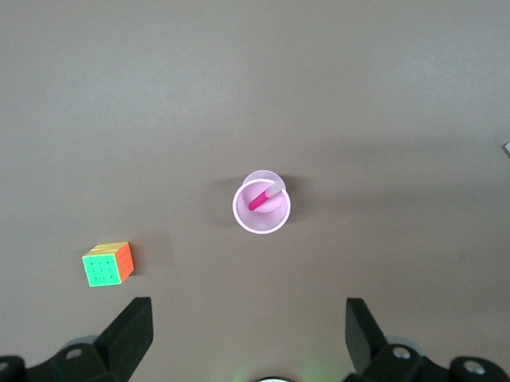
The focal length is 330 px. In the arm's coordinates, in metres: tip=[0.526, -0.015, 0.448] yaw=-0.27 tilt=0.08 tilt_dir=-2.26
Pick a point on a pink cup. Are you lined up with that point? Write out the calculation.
Pink cup: at (263, 220)
Where the gripper would land: (271, 196)
Error right in the image ≈ -0.017 m
Error up in the image ≈ -0.051 m
Image right, in the arm's axes = (cos(yaw), sin(yaw)) = (cos(-0.27), sin(-0.27)) = (0.964, -0.267)
Image up, in the arm's axes = (-sin(yaw), cos(yaw)) = (0.267, 0.964)
Move = error right × image right + error up × image up = -0.017 × (0.964, -0.267) + (-0.051) × (0.267, 0.964) = (-0.030, -0.045) m
New position = tip + move = (0.526, -0.015) + (-0.030, -0.045) = (0.496, -0.060) m
Distance to move = √((-0.030)² + (-0.045)²) = 0.054 m
Lined up (within 0.02 m)? 0.054 ≥ 0.02, so no
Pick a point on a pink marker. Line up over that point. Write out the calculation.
Pink marker: at (277, 188)
Where the gripper would land: (271, 196)
Error right in the image ≈ 0.008 m
Error up in the image ≈ 0.015 m
Image right, in the arm's axes = (cos(yaw), sin(yaw)) = (cos(-0.27), sin(-0.27)) = (0.964, -0.267)
Image up, in the arm's axes = (-sin(yaw), cos(yaw)) = (0.267, 0.964)
Move = error right × image right + error up × image up = 0.008 × (0.964, -0.267) + 0.015 × (0.267, 0.964) = (0.012, 0.012) m
New position = tip + move = (0.526, -0.015) + (0.012, 0.012) = (0.538, -0.003) m
Distance to move = √(0.012² + 0.012²) = 0.017 m
Lined up already (within 0.02 m)? 0.017 < 0.02, so yes
